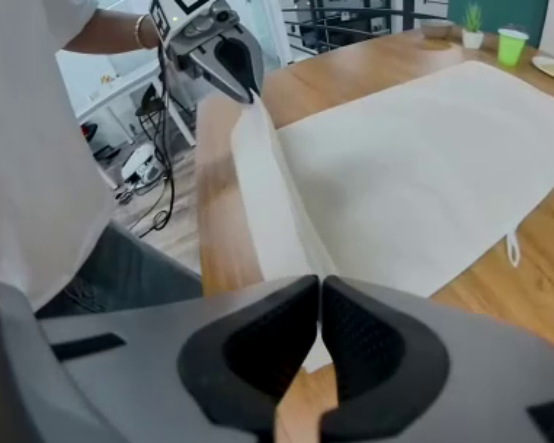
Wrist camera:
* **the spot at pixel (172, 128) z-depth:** 2.26 m
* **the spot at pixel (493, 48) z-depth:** 0.29 m
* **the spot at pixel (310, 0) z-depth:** 1.41 m
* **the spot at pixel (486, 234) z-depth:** 0.15 m
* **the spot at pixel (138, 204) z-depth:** 1.68 m
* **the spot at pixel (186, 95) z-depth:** 2.34 m
